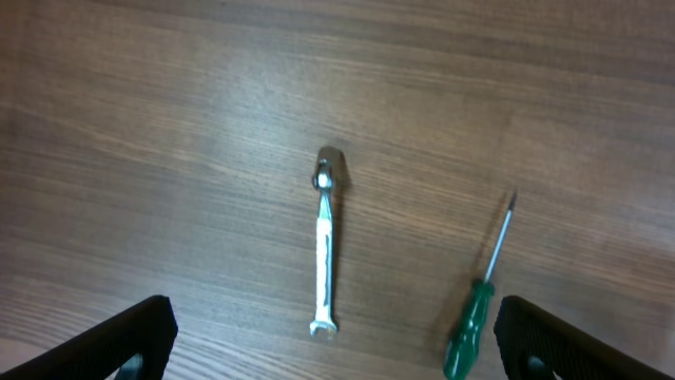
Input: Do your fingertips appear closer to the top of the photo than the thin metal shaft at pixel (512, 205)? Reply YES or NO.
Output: NO.
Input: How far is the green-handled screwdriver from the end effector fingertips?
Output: 6.9 inches in a straight line.
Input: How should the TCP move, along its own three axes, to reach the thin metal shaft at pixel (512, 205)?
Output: Move 4.8 inches right, 1.6 inches down and 5.5 inches forward.
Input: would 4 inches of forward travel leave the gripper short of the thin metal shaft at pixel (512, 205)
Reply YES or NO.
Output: YES.
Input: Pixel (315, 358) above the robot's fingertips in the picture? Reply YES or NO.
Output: NO.
